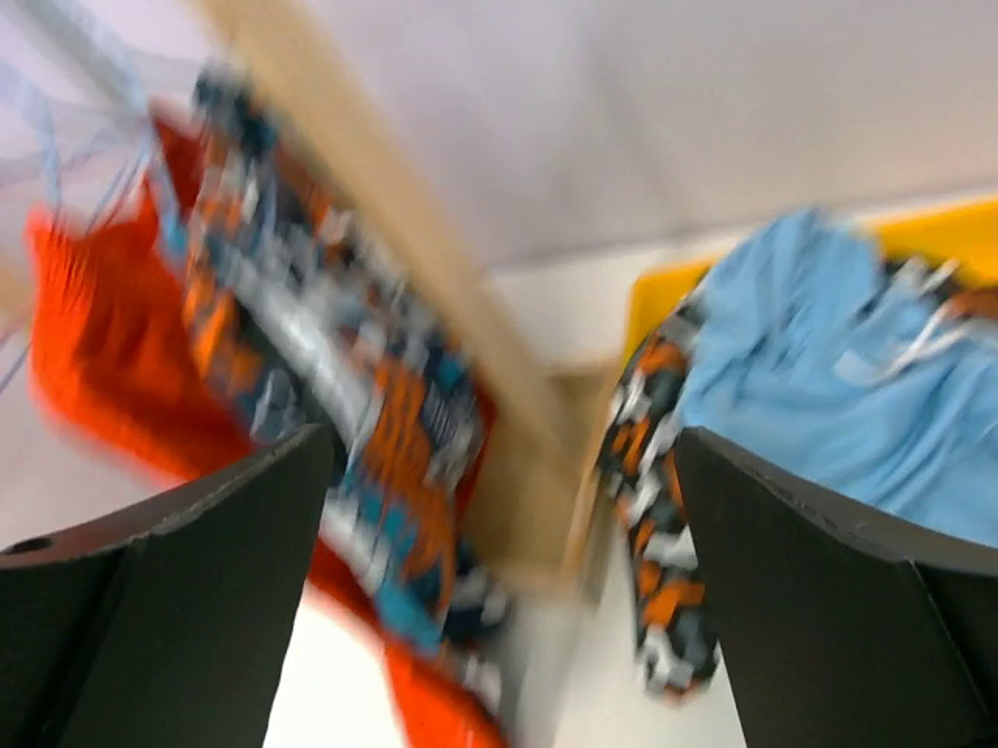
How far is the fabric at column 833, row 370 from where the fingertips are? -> 294 mm
